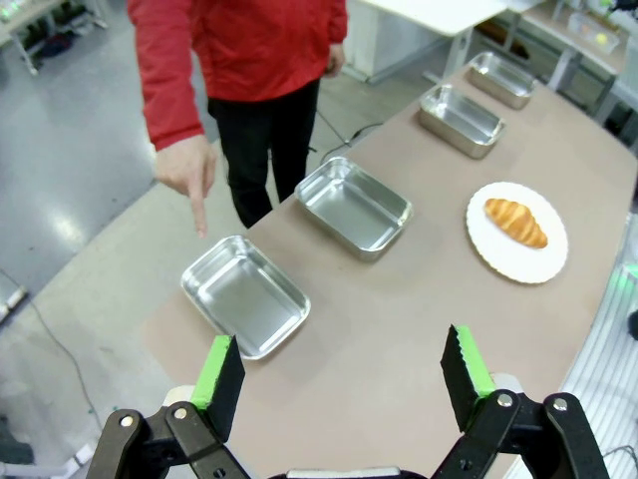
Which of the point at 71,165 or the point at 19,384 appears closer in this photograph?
the point at 19,384

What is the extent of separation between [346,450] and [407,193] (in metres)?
0.463

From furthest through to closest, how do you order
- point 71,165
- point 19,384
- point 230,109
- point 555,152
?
point 71,165, point 19,384, point 230,109, point 555,152

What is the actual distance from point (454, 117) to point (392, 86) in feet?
5.205

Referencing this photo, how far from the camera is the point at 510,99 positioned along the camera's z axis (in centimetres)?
79.3

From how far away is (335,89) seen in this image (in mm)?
2150

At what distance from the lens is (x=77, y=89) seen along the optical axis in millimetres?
2318

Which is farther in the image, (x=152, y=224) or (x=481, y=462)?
(x=152, y=224)

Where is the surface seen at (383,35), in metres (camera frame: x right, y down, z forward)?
(0.391, -1.272, 1.927)

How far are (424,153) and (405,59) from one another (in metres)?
1.965

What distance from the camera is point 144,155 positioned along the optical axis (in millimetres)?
1904

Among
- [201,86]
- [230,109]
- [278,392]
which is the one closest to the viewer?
[278,392]

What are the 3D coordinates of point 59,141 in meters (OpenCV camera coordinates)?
(-1.833, -0.731, 2.019)

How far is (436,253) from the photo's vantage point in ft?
1.992

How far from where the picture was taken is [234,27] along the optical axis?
2.164 feet

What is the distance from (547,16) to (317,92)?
1328 mm

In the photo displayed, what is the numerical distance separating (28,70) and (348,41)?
3.443 metres

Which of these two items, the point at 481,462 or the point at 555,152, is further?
the point at 555,152

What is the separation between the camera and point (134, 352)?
1368 mm

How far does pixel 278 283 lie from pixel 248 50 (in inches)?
20.43

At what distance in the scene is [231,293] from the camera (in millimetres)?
572

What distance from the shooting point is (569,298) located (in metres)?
0.559

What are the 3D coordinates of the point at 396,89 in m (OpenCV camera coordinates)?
(0.500, -1.005, 2.161)
